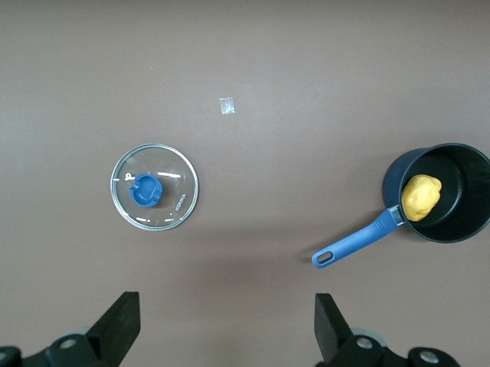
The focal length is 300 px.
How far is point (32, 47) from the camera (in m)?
0.56
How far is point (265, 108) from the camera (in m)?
0.57
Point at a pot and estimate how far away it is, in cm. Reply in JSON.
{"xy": [460, 222], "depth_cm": 55.1}
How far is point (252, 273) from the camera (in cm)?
59.8
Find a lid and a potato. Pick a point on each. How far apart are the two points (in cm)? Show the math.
Lid: pixel (154, 197), depth ≈ 52.6 cm
Potato: pixel (421, 196), depth ≈ 53.6 cm
Gap across the image ≈ 48.2 cm
Depth gap = 53.6 − 52.6 = 1.0 cm
Total distance = √(gap across the image² + depth gap²) = √(48.2² + 1.0²) = 48.2 cm
